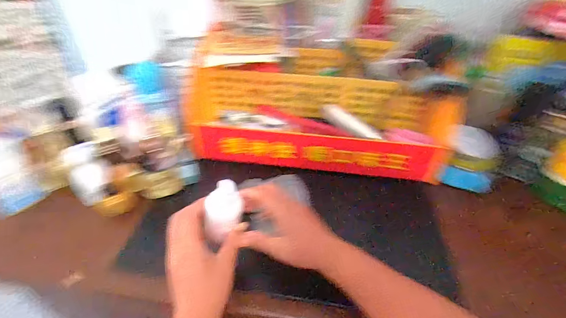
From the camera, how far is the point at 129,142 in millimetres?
562

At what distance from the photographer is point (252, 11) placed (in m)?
0.601

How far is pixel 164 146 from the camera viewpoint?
54.7 centimetres

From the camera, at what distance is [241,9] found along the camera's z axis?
23.52 inches

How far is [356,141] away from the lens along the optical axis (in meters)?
0.574

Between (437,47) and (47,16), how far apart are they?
3.226 feet

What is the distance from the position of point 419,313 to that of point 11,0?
1.162 metres

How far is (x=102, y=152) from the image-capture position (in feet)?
1.709

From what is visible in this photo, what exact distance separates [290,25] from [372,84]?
210 mm

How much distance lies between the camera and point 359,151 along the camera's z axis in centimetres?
57.9

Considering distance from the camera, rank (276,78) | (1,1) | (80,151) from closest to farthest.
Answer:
(80,151) → (276,78) → (1,1)

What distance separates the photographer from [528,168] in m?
0.557

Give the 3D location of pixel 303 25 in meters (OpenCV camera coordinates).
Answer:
(0.043, -0.280, 0.615)

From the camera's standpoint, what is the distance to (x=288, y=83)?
63.5 cm

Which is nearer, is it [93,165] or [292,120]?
[93,165]

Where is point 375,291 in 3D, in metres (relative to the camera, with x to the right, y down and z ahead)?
(0.120, 0.172, 0.382)

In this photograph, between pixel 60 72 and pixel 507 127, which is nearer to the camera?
pixel 507 127

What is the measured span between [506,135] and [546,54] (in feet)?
0.504

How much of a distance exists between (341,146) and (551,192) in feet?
1.255

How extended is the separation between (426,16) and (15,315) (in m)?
1.488

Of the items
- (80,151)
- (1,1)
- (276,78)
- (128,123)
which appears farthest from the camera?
(1,1)

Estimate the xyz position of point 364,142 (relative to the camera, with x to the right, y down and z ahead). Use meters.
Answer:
(0.158, -0.032, 0.572)

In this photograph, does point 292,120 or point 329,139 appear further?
point 292,120
